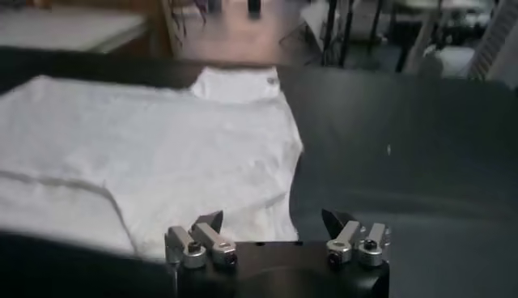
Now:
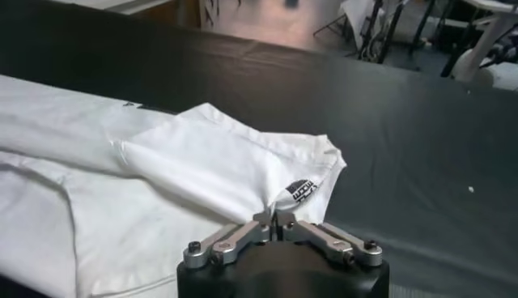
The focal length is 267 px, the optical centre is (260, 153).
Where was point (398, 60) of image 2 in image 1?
[359, 57]
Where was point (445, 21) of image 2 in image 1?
[396, 16]
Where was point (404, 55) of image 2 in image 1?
[363, 52]
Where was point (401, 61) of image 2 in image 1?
[361, 57]
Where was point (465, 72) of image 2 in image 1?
[413, 61]
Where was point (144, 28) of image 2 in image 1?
[129, 63]
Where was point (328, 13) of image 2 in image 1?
[289, 21]
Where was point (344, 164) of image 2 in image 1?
[301, 145]
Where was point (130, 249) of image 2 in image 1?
[161, 218]
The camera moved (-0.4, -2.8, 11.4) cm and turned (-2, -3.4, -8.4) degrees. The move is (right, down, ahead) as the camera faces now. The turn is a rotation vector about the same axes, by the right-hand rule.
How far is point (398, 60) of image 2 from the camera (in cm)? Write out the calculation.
Match in image 1: (359, 57)
Lens distortion: small
Corrected for the turn = (359, 57) rotated by (2, 3.4, 8.4) degrees = (393, 61)
Shift in x = 393 - 398 = -5 px, too small to triangulate
Depth by eye ≈ 274.2 cm
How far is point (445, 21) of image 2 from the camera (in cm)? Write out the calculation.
Match in image 1: (396, 16)
Lens distortion: small
Corrected for the turn = (396, 16) rotated by (2, 3.4, 8.4) degrees = (440, 23)
Shift in x = 440 - 445 = -5 px, too small to triangulate
Depth by eye ≈ 310.2 cm
